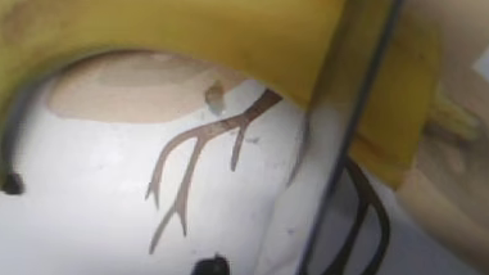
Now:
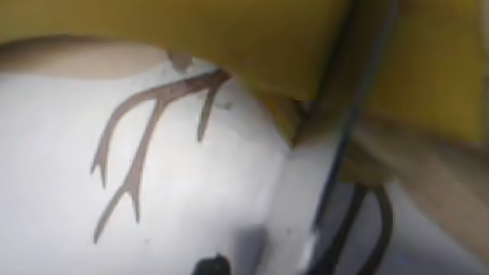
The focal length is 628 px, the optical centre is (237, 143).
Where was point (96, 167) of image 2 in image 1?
[151, 193]
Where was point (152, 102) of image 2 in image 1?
[193, 139]
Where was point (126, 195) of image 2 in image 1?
[175, 215]
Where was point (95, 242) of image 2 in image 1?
[150, 253]
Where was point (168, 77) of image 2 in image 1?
[207, 119]
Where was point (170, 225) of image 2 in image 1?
[211, 238]
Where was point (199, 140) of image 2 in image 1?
[233, 169]
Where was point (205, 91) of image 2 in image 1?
[237, 129]
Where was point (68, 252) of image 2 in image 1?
[130, 262]
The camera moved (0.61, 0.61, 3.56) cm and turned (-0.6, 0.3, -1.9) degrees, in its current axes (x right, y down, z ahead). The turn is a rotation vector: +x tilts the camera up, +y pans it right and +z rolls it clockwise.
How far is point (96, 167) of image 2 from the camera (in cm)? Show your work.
Same point in image 1: (151, 193)
Lens distortion: small
Without the rotation = (151, 193) rotated by (0.6, -0.3, 1.9) degrees = (146, 183)
Parallax in x = 146 − 96 = 50 px
Pixels from centre = 146 − 237 = -91 px
Depth = (focal length × move right − pixels from centre × move ahead) ÷ parallax = (628 × 0.61 − (-91) × 3.56) ÷ 50 = (383.08 − (-323.96)) ÷ 50 = 707.04 ÷ 50 = 14.1 cm
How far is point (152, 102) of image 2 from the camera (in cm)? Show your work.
Same point in image 1: (193, 139)
Lens distortion: small
Without the rotation = (193, 139) rotated by (0.6, -0.3, 1.9) degrees = (190, 131)
Parallax in x = 190 − 152 = 38 px
Pixels from centre = 190 − 237 = -47 px
Depth = (focal length × move right − pixels from centre × move ahead) ÷ parallax = (628 × 0.61 − (-47) × 3.56) ÷ 38 = (383.08 − (-167.32)) ÷ 38 = 550.4 ÷ 38 = 14.5 cm
